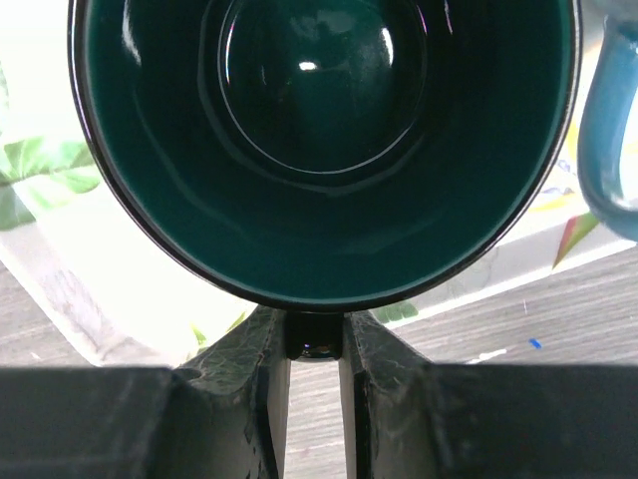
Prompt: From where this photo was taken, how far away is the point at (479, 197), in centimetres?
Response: around 9.7 centimetres

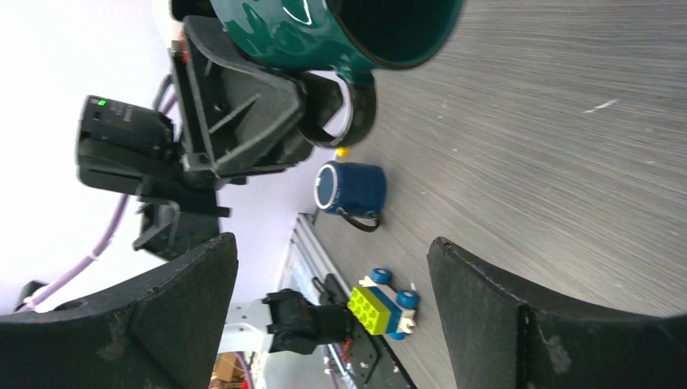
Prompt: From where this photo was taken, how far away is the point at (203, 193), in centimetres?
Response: around 31.3 centimetres

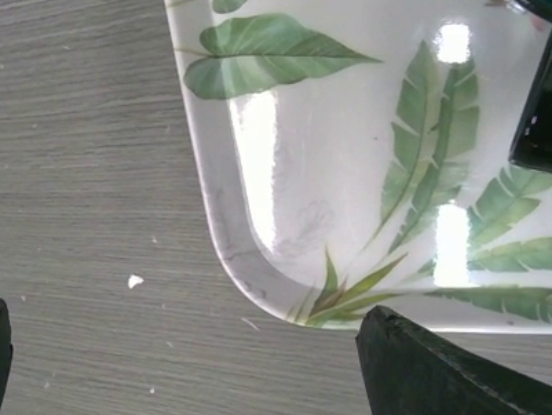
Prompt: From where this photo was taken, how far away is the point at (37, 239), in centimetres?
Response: around 31.4 centimetres

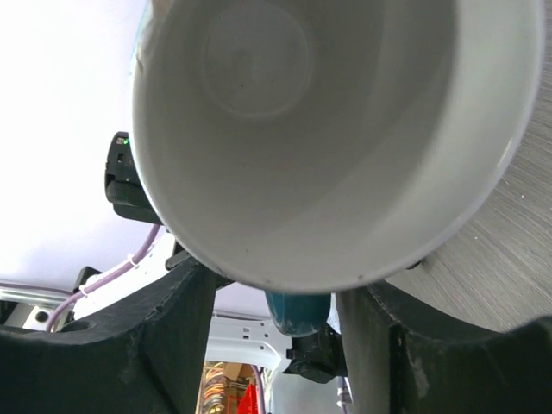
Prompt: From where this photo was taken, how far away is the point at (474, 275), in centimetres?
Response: around 42.7 centimetres

